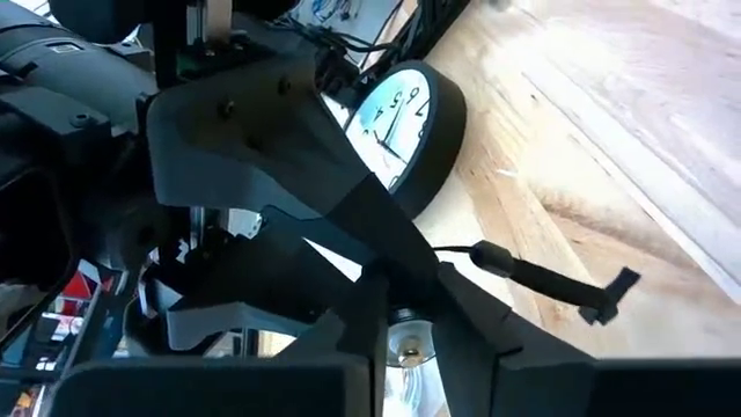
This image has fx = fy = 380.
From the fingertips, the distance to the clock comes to 0.302 meters.
